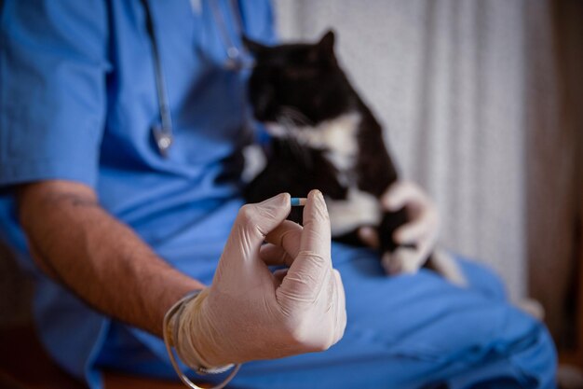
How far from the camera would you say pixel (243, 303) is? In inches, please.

23.1 in

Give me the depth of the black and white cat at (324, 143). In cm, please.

82.7 cm

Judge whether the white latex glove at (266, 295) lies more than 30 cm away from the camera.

yep

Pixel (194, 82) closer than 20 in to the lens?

nope

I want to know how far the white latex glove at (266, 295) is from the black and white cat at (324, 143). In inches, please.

11.5 in

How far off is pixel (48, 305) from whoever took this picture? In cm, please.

110.7 cm

